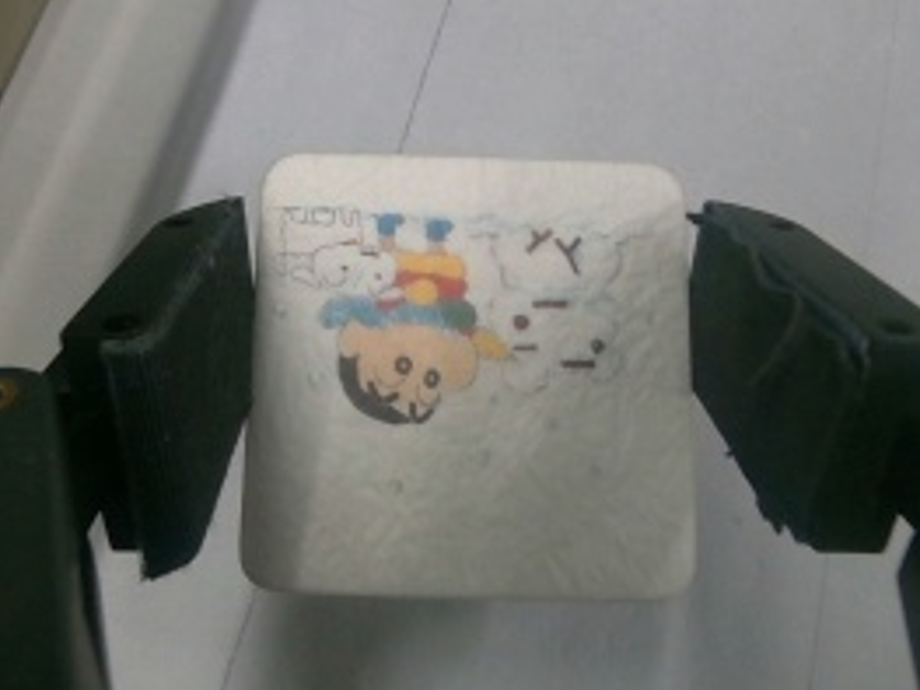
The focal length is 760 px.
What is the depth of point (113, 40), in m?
0.158
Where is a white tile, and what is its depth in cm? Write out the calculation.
Position in the image: (473, 383)
Edges: (467, 592), (473, 157)
Apparent size = sqrt((473 - 467)^2 + (592 - 157)^2) = 435 px
True size ≈ 5.2 cm
Depth = focal length * true size / apparent size = 760 * 5.2 / 435 = 9.1 cm
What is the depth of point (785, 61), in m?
0.156
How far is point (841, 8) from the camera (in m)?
0.160
